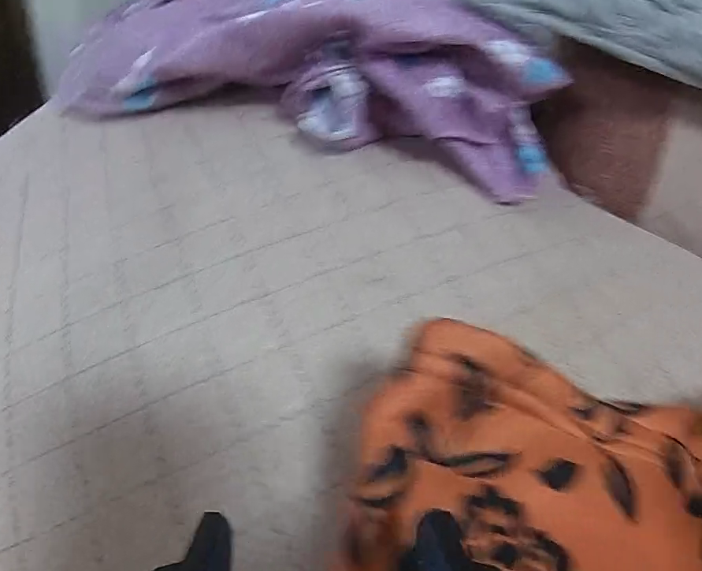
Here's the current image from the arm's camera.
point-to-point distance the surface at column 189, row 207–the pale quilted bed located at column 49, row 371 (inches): 5.4
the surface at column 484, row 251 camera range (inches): 11.8
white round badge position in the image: can't see any white round badge
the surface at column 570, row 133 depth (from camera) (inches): 16.3
